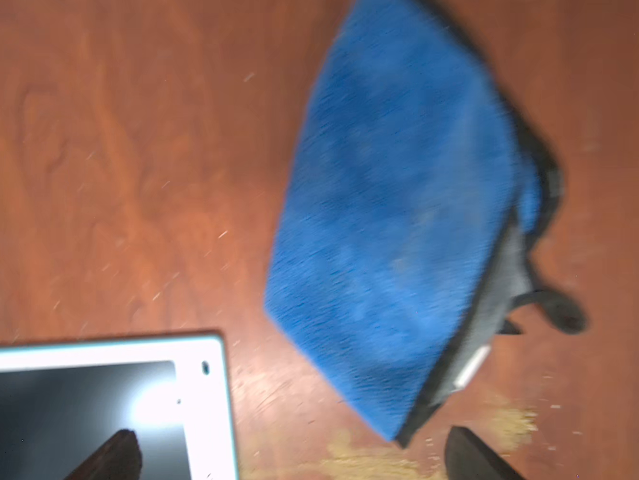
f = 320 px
Input: How close are the fingertips to the blue cloth at pixel [392, 222], distance-wise (centimetres)? Leave out the unit.
Output: 9.8
